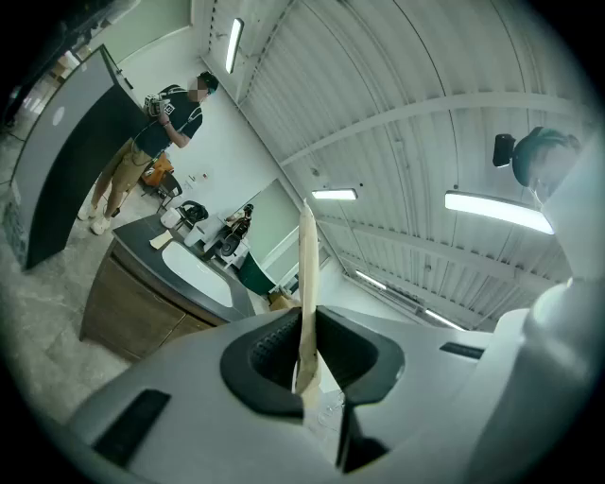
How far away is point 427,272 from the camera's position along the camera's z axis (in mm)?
2280

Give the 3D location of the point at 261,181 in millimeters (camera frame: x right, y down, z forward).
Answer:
(-1064, -1414, 3344)

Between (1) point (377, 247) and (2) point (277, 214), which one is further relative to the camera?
(2) point (277, 214)

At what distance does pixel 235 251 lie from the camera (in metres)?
2.999

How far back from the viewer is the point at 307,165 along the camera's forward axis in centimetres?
289.5

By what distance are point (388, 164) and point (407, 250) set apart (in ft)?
5.458

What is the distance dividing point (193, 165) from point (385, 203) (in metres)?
3.801

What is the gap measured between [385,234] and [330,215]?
1.634 m

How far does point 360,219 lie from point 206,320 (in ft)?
9.781

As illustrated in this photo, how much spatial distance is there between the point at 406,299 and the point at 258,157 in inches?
215.48

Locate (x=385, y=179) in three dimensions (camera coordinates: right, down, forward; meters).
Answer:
(1.127, -0.821, 1.766)

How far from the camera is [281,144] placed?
2939 millimetres

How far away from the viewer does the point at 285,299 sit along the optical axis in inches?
134.99

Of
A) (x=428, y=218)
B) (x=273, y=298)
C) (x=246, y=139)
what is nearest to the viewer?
(x=428, y=218)

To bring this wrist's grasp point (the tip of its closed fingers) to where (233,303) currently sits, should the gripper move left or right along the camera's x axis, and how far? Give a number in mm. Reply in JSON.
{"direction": "left", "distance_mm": 398}

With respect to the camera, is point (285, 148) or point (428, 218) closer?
point (428, 218)

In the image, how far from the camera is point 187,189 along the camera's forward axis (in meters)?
2.338

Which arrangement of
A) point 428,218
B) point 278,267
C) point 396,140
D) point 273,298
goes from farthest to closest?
point 278,267 → point 273,298 → point 428,218 → point 396,140

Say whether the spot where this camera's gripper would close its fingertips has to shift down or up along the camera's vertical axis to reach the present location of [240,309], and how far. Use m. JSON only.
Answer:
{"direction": "down", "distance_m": 0.350}

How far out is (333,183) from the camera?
2.728 m

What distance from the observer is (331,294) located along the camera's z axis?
540.9 cm

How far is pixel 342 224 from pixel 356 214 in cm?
59.8

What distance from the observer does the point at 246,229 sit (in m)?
2.733

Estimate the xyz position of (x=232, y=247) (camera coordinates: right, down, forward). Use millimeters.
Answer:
(-1376, 177, 2563)

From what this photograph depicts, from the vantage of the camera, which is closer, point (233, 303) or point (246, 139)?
point (233, 303)

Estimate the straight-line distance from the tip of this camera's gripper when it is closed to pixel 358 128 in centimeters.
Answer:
194.5

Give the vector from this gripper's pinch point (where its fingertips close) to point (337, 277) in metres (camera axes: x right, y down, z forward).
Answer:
(1.318, 1.508, 5.351)
